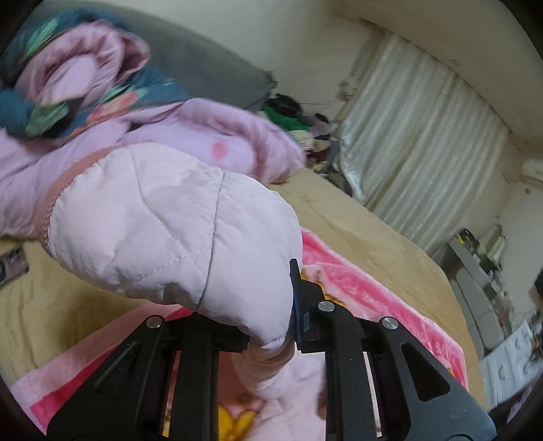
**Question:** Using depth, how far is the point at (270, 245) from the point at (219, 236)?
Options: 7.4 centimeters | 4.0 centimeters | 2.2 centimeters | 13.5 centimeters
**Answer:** 2.2 centimeters

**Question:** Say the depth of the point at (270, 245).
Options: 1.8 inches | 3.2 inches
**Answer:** 3.2 inches

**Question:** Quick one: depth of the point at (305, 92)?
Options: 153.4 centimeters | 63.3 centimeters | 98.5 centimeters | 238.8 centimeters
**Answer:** 238.8 centimeters

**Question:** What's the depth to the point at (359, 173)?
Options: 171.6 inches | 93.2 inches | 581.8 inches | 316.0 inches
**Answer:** 93.2 inches

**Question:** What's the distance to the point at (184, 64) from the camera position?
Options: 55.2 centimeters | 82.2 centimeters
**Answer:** 82.2 centimeters

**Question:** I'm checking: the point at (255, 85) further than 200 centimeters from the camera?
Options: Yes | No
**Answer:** No

